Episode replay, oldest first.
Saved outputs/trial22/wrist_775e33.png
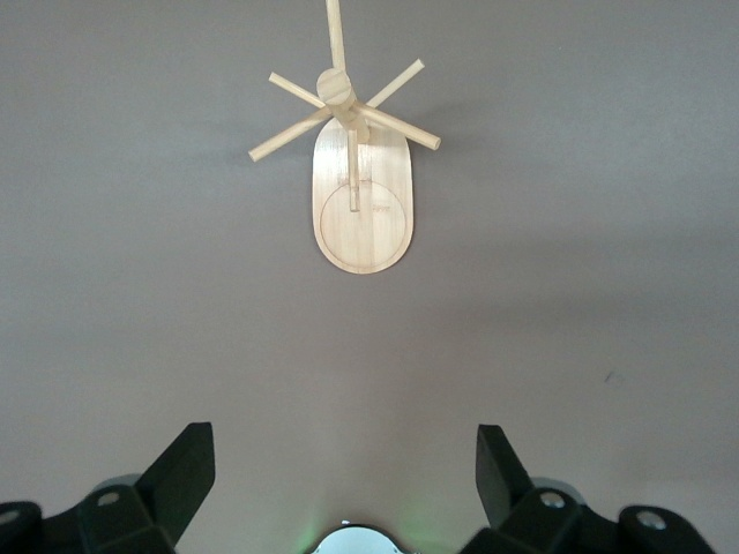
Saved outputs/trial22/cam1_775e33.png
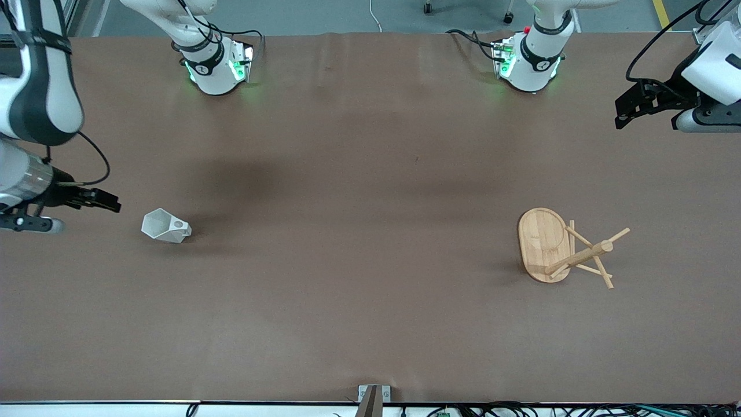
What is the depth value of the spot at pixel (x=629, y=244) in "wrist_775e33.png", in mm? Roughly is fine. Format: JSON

{"estimate_mm": 618}

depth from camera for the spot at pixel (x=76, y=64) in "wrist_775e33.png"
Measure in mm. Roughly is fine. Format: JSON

{"estimate_mm": 595}

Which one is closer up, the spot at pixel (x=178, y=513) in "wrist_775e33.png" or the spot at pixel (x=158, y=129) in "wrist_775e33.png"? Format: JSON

{"estimate": "spot at pixel (x=178, y=513) in \"wrist_775e33.png\""}

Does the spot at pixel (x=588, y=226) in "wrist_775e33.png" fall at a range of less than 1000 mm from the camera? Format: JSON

{"estimate": true}

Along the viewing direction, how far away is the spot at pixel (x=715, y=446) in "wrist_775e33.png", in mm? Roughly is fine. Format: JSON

{"estimate_mm": 672}

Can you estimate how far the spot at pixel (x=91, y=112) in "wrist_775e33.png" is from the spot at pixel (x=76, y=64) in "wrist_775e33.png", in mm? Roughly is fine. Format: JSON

{"estimate_mm": 63}

